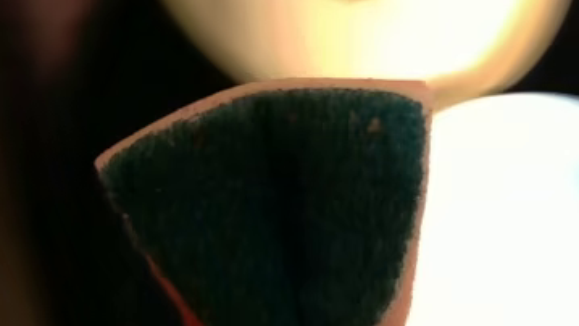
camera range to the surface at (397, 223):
3.1 inches.
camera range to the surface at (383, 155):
3.2 inches.
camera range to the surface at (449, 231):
8.5 inches.
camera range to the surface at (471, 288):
8.5 inches.
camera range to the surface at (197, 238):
3.1 inches.
